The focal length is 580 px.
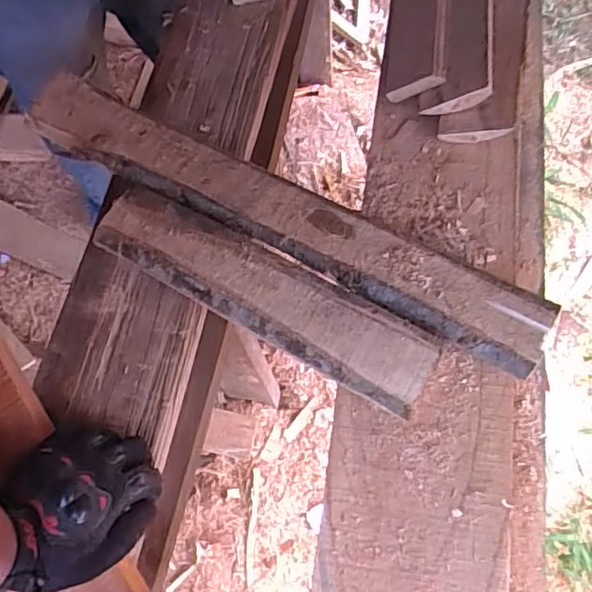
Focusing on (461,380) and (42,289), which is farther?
(42,289)

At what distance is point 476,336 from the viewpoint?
0.557m

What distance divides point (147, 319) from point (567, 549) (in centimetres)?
142.5

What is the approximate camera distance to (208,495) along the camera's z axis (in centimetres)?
119.1

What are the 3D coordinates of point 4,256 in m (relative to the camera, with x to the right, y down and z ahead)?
(-0.696, -0.094, 1.381)

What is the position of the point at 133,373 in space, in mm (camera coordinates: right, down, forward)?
(-170, 81, 603)

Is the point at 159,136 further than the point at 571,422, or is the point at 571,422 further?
the point at 571,422

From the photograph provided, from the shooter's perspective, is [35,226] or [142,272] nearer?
[142,272]

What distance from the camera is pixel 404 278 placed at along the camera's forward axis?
585 millimetres

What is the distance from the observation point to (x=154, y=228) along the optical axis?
637 mm

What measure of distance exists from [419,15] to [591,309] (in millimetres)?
1307

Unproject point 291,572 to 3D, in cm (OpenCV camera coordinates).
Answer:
(-1.0, 58.0, 121.2)

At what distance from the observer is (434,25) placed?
68.4 cm

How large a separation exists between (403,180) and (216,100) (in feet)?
0.862

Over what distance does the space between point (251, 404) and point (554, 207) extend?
110.8 centimetres

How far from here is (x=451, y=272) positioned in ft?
1.900

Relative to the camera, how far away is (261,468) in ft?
3.957

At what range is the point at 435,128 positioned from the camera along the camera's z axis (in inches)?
25.96

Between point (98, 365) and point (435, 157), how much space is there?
43.4 centimetres

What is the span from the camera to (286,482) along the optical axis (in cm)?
122.9

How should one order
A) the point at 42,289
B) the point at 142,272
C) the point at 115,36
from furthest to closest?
the point at 115,36
the point at 42,289
the point at 142,272

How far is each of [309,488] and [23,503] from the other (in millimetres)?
849

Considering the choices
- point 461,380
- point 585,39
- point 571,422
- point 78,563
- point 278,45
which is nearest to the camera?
point 78,563
